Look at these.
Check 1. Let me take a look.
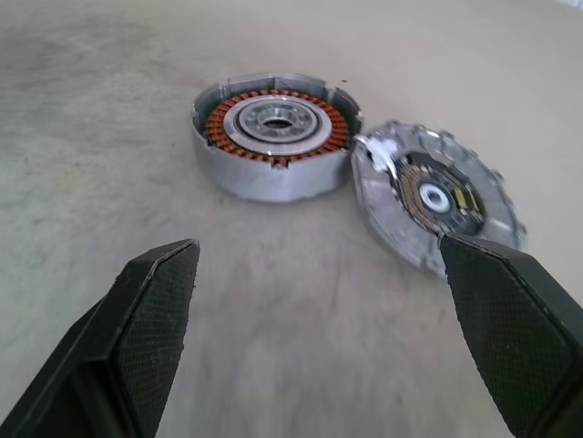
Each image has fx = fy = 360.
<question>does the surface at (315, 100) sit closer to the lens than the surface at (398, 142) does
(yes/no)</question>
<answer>No.</answer>
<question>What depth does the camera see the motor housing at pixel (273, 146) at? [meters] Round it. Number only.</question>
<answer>0.17</answer>
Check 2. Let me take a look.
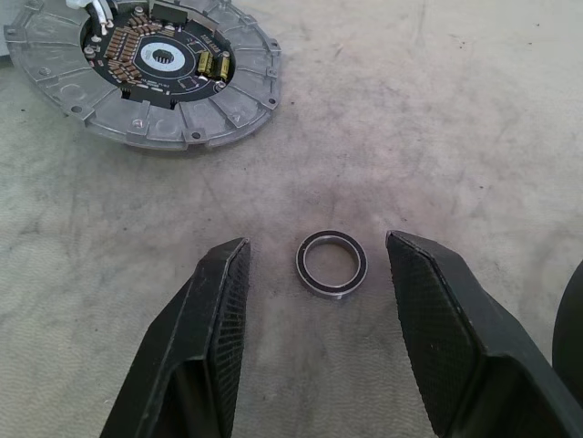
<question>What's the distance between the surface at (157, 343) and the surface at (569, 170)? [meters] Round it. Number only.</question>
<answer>0.17</answer>
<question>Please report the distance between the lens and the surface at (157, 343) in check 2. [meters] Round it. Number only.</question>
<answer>0.06</answer>
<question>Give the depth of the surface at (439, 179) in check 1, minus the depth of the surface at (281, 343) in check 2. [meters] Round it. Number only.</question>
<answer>0.07</answer>
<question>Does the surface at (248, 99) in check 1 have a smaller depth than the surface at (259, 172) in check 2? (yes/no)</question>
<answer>No.</answer>
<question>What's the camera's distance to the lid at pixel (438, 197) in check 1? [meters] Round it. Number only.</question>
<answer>0.16</answer>
